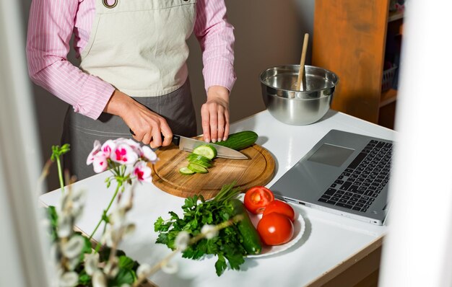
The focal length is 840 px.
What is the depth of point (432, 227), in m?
1.135
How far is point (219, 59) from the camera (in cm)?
251.6
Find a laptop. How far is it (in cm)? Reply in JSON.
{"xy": [342, 177], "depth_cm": 215.8}
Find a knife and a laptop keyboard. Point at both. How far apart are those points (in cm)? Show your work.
Knife: at (196, 143), depth ≈ 226.6 cm
Laptop keyboard: at (362, 178), depth ≈ 215.2 cm
Offset across the image ≈ 43.6 cm
Depth offset = 226.6 − 215.2 = 11.4 cm
Distance = √(offset across the image² + depth offset²) = √(43.6² + 11.4²) = 45.1 cm
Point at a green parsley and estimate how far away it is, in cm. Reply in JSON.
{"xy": [196, 222], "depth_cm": 184.8}
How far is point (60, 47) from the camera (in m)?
2.228
